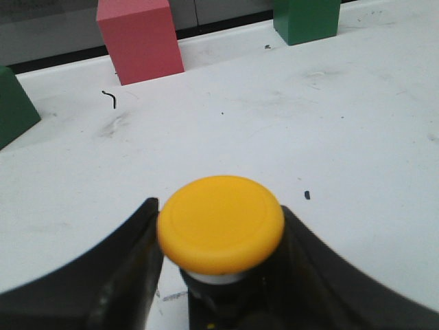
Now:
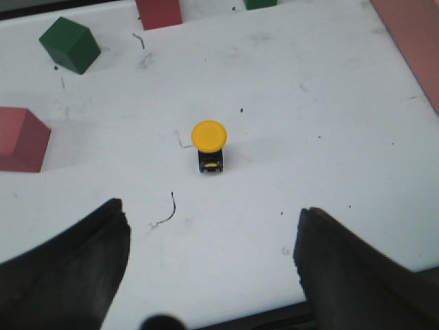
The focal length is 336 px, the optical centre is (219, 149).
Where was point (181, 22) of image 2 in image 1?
[182, 70]
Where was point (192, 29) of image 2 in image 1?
[199, 77]
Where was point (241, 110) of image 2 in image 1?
[307, 195]
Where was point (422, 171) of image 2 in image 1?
out of view
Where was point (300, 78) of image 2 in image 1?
[424, 124]
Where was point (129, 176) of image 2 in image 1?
out of view
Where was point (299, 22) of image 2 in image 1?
[385, 49]
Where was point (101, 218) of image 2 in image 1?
on the gripper
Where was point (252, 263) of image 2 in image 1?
out of view
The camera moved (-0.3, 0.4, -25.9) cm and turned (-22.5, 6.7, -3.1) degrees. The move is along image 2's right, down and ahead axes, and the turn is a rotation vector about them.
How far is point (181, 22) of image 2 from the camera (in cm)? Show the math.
Same point in image 1: (182, 70)
Lens distortion: small
Without the rotation = (182, 70) rotated by (22.5, -6.7, 3.1) degrees = (139, -101)
Disparity in y = -101 - 22 = -123 px
Pixels from centre = -101 - 149 = -250 px
Depth = (focal length · move down - pixels from centre · move ahead) / disparity = (336 · 0.4 - (-250) · (-25.9)) / (-123) = (134.4 - 6475) / (-123) = -6340.6 / (-123) = 51.5 cm
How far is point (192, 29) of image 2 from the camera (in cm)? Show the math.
Same point in image 1: (199, 77)
Lens distortion: small
Without the rotation = (199, 77) rotated by (22.5, -6.7, 3.1) degrees = (160, -88)
Disparity in y = -88 - 29 = -117 px
Pixels from centre = -88 - 149 = -237 px
Depth = (focal length · move down - pixels from centre · move ahead) / disparity = (336 · 0.4 - (-237) · (-25.9)) / (-117) = (134.4 - 6138.3) / (-117) = -6003.9 / (-117) = 51.3 cm
